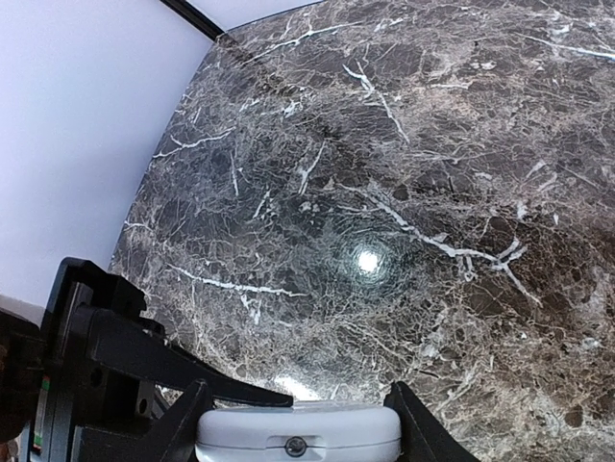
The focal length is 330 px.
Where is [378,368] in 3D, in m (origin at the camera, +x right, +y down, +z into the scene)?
(0.069, 0.118, 0.263)

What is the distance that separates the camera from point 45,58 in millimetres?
489

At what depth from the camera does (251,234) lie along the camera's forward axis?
16.03 inches

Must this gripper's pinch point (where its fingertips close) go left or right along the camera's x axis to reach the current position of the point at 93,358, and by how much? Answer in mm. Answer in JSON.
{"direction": "left", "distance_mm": 72}

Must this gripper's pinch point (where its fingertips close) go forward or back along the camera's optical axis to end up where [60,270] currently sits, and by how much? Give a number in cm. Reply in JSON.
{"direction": "forward", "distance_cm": 1.7}

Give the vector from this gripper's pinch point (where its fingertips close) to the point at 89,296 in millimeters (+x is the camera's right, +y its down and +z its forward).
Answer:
(-88, -25, 24)

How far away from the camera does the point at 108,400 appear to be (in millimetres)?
109

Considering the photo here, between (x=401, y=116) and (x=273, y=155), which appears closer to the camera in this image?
(x=401, y=116)

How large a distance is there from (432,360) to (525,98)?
254 mm

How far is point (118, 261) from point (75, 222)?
14.5 cm

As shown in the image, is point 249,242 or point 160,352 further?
point 249,242

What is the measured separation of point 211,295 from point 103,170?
46.6cm

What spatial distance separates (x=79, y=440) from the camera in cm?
8.1

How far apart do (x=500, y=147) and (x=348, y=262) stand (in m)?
0.180

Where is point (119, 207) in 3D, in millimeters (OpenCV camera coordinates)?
(-424, -57, 702)

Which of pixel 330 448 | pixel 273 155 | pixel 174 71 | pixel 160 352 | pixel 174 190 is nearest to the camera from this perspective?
pixel 330 448

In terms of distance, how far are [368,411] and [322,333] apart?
23.7cm

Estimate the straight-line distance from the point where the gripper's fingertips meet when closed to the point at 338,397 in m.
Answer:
0.210

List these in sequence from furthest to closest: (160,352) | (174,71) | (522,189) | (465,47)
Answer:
1. (174,71)
2. (465,47)
3. (522,189)
4. (160,352)

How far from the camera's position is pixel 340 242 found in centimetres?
32.6

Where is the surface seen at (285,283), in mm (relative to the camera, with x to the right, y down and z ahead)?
(-13, 55, 351)

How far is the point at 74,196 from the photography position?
0.618 m

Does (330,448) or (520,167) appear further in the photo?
(520,167)

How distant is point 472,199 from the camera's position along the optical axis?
25.7 cm

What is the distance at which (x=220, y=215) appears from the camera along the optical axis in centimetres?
45.8

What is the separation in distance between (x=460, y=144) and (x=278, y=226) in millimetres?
219

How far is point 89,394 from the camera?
9.5cm
